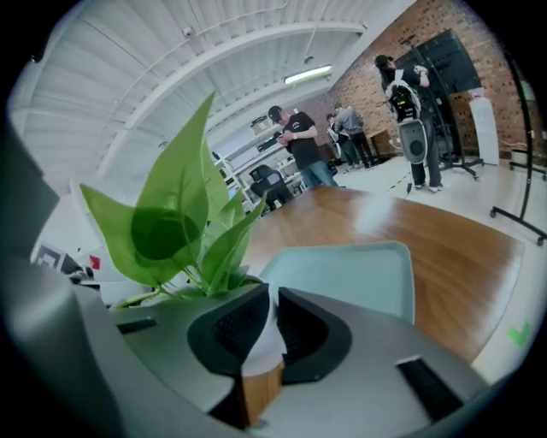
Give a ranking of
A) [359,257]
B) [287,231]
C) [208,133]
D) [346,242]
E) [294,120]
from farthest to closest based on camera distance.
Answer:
[208,133]
[294,120]
[287,231]
[346,242]
[359,257]

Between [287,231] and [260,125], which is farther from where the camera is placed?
[260,125]

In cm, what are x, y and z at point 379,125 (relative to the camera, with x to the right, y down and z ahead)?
(259.3, -228.0, 222.1)

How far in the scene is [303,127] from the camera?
1.251m

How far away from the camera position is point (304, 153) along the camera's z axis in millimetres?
1355

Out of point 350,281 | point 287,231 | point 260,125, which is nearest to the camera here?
point 350,281

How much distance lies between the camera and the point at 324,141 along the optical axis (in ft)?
12.842

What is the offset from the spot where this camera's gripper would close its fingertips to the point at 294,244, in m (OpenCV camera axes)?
(0.078, 0.035, 0.320)

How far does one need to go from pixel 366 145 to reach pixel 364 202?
10.916 ft

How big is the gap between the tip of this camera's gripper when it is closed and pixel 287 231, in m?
0.433

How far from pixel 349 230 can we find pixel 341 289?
0.185m

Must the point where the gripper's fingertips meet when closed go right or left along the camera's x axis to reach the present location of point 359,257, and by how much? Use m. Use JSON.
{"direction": "right", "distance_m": 0.189}

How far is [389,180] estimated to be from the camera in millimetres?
1721

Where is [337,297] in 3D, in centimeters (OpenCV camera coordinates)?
(11.4, 14.1, 19.6)

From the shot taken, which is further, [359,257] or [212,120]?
[212,120]

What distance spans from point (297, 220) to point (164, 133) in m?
3.152

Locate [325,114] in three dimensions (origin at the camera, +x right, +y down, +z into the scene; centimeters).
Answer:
(174.9, -351.1, 349.1)

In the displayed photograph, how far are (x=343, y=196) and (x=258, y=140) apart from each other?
9.503 ft

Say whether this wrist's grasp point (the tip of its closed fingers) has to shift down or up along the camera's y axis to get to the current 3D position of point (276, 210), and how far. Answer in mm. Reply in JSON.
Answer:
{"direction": "up", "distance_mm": 104}

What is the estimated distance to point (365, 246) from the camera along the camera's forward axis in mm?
238

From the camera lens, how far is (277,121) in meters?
1.316

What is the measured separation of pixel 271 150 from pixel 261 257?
110.68 inches

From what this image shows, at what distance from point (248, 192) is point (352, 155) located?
9.506 feet

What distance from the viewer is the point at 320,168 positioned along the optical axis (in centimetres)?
136.5

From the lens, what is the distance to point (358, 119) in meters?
2.309

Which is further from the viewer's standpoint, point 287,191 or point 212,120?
point 212,120

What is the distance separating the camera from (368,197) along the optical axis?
15.99 inches
